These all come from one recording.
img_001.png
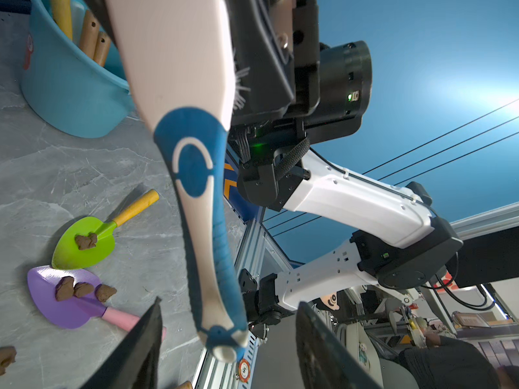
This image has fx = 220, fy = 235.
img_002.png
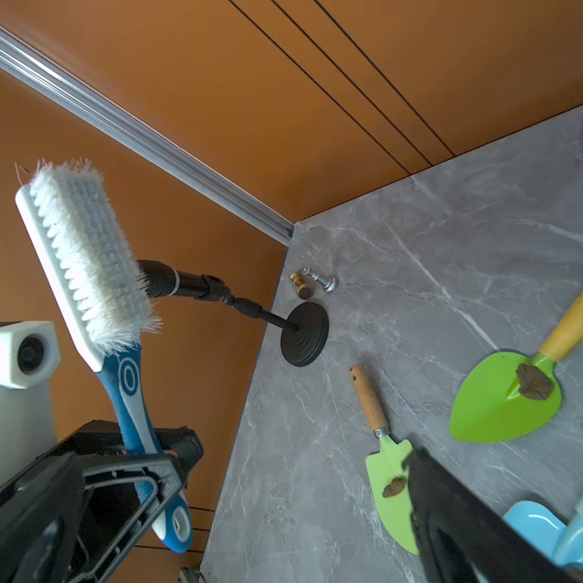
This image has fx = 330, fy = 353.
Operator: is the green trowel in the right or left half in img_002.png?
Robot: Right
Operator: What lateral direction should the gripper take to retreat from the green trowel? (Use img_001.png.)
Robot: Right
